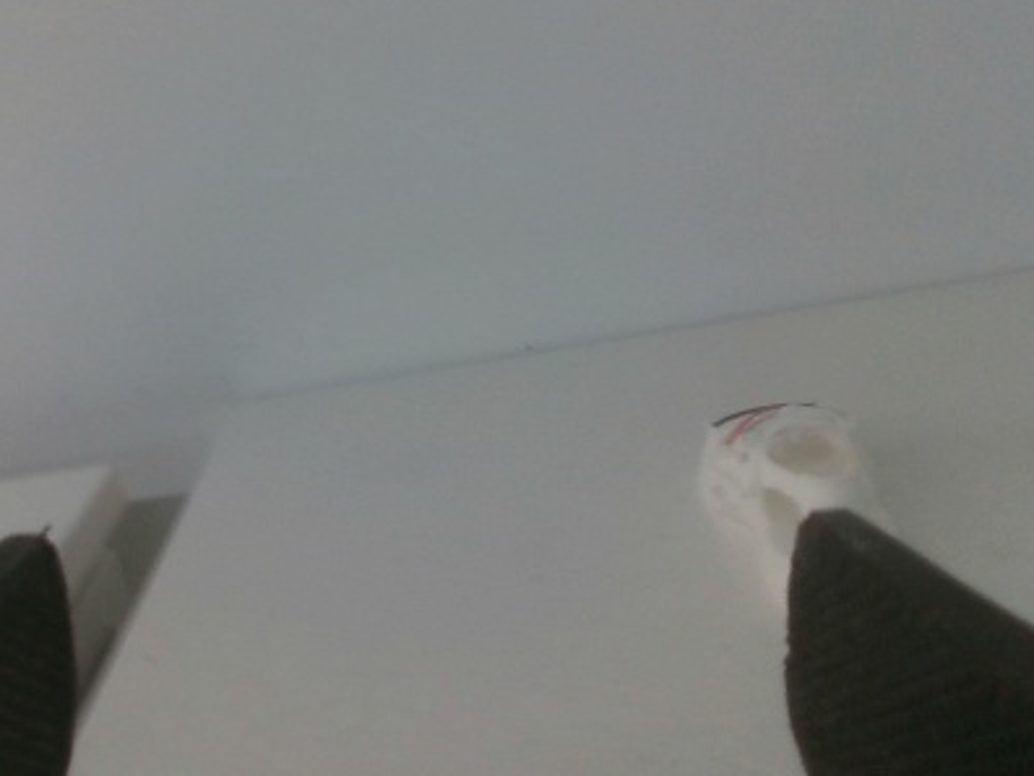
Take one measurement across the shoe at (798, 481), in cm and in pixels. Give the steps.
True size ≈ 6.0 cm
Opposite edges: (724, 532), (853, 444)
Size in pixels = sqrt((853 - 724)^2 + (532 - 444)^2) = 156 px
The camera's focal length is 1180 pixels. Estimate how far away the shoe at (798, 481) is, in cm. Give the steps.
Distance = focal length * true size / size in pixels = 1180 * 6.0 / 156 = 45.4 cm
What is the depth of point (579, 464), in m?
0.534
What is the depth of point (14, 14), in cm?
60.1
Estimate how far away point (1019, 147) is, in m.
0.596
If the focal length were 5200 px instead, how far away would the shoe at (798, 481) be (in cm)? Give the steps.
Distance = focal length * true size / size in pixels = 5200 * 6.0 / 156 = 200.0 cm
